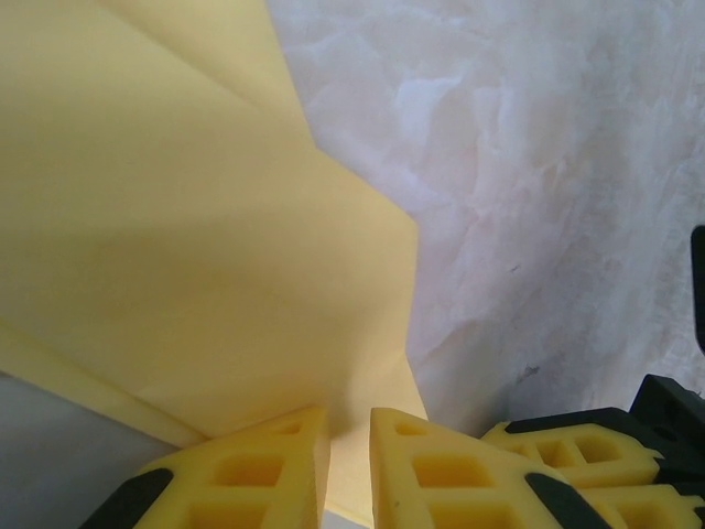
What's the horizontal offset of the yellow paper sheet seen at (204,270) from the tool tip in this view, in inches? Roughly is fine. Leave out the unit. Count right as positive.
-1

